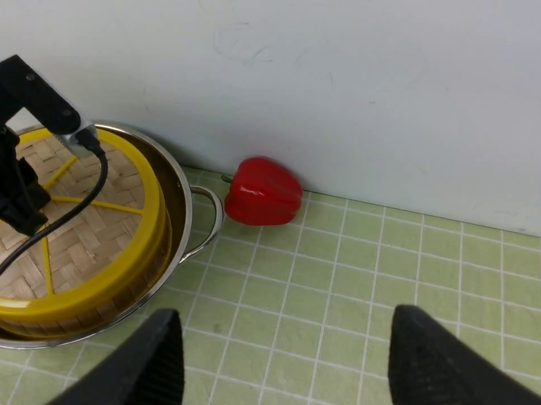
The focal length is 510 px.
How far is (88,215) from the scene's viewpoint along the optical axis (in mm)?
512

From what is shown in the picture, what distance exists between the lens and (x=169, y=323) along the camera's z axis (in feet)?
0.341

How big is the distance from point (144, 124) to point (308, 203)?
0.225 meters

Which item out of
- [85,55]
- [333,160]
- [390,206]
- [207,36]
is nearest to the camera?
[207,36]

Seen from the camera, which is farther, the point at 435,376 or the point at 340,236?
the point at 340,236

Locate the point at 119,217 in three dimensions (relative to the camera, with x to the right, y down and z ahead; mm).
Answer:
(-152, 15, 517)

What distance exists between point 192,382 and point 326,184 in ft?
0.933

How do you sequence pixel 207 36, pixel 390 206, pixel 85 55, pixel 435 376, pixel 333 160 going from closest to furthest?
pixel 435 376 → pixel 207 36 → pixel 85 55 → pixel 333 160 → pixel 390 206

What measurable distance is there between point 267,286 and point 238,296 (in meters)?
0.036

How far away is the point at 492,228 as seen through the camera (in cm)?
63.7

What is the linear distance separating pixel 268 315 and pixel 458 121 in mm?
284

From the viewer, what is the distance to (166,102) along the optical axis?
585 millimetres

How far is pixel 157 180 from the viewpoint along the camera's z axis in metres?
0.553

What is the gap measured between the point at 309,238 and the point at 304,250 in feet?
0.056

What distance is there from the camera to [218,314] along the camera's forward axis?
22.11 inches

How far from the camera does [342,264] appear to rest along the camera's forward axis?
0.603 metres

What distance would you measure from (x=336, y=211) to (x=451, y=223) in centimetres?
14.3

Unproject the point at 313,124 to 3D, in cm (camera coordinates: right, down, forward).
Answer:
(4.6, -8.6, 56.0)

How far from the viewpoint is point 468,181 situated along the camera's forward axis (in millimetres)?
581

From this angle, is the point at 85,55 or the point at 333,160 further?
the point at 333,160

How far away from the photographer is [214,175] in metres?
0.671

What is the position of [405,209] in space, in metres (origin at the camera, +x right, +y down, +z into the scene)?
(0.171, 0.009, 0.649)

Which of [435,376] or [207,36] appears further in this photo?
[207,36]
